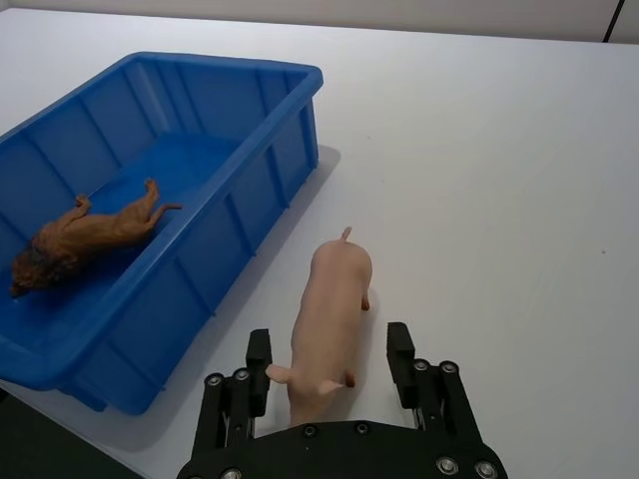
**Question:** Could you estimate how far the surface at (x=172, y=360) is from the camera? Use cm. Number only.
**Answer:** 20.6

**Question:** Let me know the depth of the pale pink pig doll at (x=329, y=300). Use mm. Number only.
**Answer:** 174

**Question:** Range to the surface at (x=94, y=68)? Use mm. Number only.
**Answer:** 498

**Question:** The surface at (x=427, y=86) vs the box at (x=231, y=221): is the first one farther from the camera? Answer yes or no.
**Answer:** Yes.

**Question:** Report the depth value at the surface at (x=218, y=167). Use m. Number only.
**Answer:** 0.323

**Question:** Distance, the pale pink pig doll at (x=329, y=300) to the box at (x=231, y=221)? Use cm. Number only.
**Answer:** 8.0

